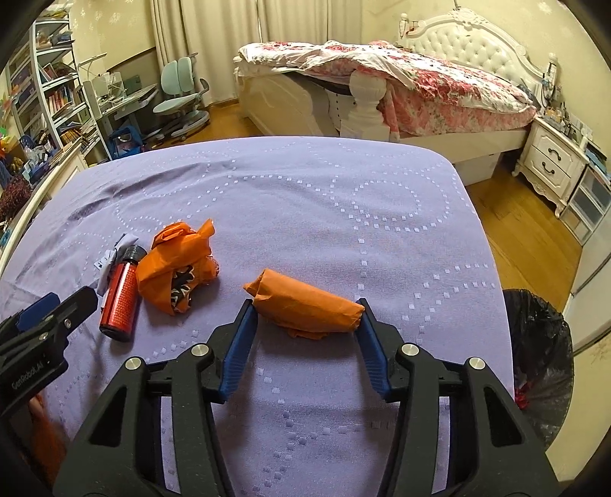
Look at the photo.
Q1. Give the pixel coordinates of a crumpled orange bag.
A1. column 174, row 268

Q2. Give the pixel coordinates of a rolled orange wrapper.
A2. column 306, row 306

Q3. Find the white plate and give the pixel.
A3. no white plate in view

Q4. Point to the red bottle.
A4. column 120, row 302

